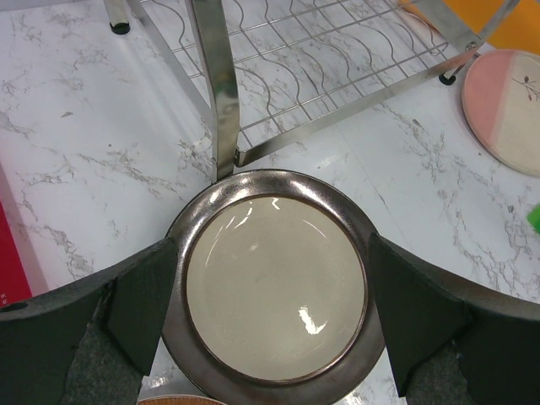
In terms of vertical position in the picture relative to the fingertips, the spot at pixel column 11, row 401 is further down.
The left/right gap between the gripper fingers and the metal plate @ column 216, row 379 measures 46 millimetres to the left.
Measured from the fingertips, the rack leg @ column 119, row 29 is 410 millimetres away.
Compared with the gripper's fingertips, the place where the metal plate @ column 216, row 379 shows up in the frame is lower.
